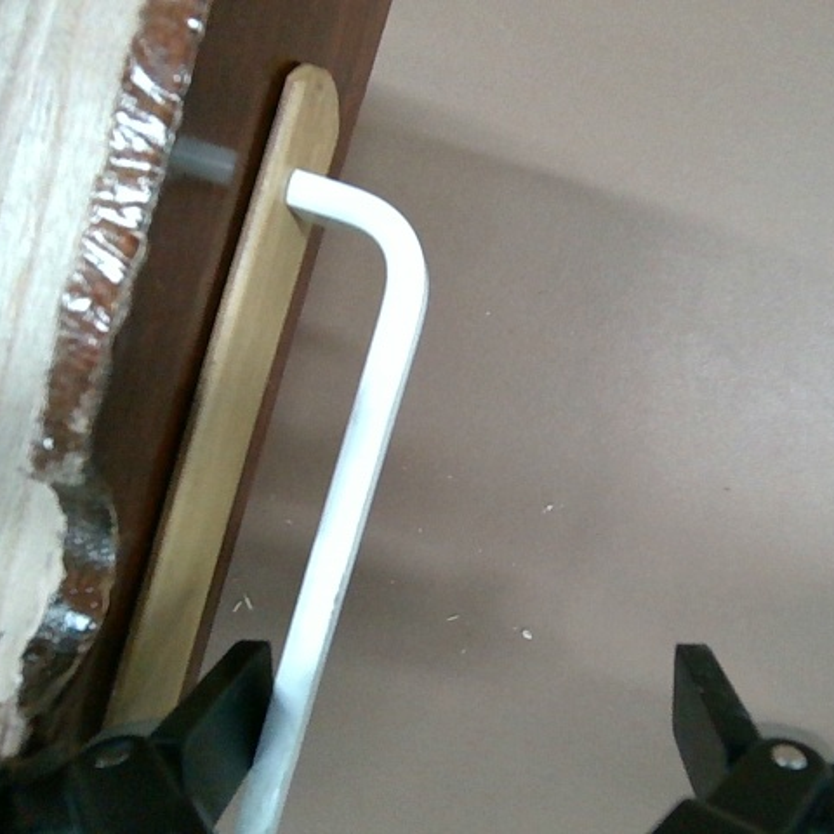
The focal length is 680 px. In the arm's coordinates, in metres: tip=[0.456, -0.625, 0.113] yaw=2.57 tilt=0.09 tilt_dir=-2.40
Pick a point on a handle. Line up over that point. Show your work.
Handle: at (367, 436)
Going straight down, the gripper lands at: (488, 570)
Error right in the picture ≈ -0.019 m
Error up in the picture ≈ 0.060 m
Picture right, in the arm's axes = (cos(yaw), sin(yaw)) = (cos(2.57), sin(2.57)) = (-0.841, 0.541)
Picture up, in the arm's axes = (-sin(yaw), cos(yaw)) = (-0.541, -0.841)
Move = error right * picture right + error up * picture up = -0.019 * (-0.841, 0.541) + 0.060 * (-0.541, -0.841) = (-0.016, -0.061) m
Target = tip + move = (0.456, -0.625) + (-0.016, -0.061) = (0.440, -0.686) m
Distance to move = sqrt((-0.016)^2 + (-0.061)^2) = 0.063 m
Lined up before moving (within 0.02 m)? 0.063 >= 0.02, so no
